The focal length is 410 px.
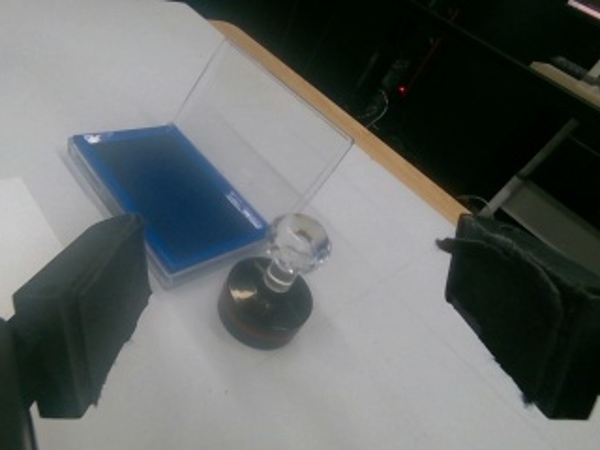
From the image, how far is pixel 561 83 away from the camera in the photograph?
3.436 feet

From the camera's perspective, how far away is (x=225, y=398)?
0.661 ft

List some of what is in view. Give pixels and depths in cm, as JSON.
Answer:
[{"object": "stamp", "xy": [270, 289], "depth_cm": 22.5}]

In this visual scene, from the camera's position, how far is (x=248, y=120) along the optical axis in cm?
31.0

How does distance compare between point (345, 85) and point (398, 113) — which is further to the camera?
point (398, 113)

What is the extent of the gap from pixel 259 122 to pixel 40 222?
0.164 meters

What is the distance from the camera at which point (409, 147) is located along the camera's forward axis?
6.383ft

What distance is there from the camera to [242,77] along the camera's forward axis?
306mm

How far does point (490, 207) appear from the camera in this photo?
63.56 inches

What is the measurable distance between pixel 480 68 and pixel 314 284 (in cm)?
166.2

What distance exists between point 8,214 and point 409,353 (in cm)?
26.5

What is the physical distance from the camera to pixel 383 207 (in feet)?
1.323

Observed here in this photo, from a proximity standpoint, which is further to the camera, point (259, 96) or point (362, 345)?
point (259, 96)

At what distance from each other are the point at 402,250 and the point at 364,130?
0.266m

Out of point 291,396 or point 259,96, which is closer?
point 291,396

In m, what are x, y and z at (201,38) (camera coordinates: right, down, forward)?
(-0.133, -0.252, 0.538)

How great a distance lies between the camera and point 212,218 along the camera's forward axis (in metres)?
0.272

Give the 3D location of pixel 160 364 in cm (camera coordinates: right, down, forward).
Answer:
(-7.0, 7.0, 19.9)
